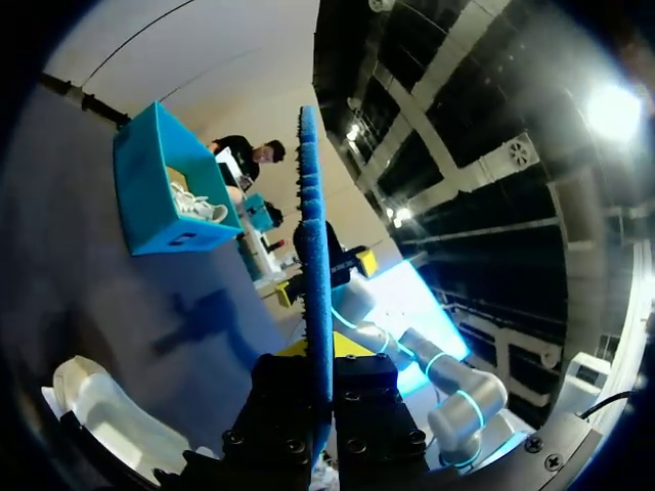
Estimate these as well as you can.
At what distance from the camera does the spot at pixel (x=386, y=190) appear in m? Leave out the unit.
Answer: 6.35
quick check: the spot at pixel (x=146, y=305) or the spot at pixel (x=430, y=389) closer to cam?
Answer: spot at pixel (x=146, y=305)
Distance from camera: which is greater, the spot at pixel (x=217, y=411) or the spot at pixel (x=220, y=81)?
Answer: spot at pixel (x=220, y=81)
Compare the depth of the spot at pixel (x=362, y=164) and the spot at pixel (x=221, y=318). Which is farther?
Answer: spot at pixel (x=362, y=164)
